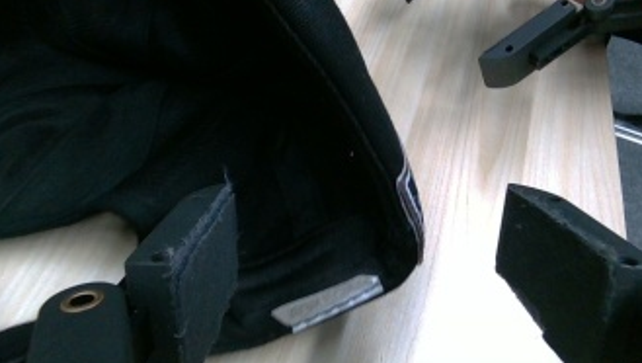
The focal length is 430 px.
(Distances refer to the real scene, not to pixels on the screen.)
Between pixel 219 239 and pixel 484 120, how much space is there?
0.174m

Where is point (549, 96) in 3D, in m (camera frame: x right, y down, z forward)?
(0.129, -0.048, 0.235)

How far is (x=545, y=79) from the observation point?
0.798 ft

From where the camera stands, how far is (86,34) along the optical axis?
184 mm

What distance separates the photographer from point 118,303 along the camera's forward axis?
0.209 ft

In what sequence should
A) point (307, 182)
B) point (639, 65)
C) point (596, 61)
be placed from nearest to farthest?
point (307, 182) → point (596, 61) → point (639, 65)

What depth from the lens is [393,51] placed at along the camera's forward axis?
241 mm

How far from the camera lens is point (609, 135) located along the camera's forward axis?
0.732 feet

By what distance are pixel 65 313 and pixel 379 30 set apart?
22.9 centimetres

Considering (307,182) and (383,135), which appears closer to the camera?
(383,135)

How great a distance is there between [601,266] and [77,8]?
204 mm

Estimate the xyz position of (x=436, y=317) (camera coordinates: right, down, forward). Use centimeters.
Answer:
(4.3, 5.1, 15.6)

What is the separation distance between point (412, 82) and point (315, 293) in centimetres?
13.9

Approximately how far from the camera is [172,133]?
18.5cm

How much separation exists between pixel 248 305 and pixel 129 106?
112 millimetres

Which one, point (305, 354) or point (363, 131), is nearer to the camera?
point (363, 131)

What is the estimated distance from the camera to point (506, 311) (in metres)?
0.160

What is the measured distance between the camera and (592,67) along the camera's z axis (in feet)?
0.838

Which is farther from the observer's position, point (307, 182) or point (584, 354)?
point (307, 182)

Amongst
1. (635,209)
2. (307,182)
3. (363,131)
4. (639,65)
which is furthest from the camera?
(639,65)

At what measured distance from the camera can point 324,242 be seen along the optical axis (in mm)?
145

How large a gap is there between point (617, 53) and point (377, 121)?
1.763 metres

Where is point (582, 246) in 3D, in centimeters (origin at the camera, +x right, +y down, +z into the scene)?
(4.6, 1.2, 7.3)
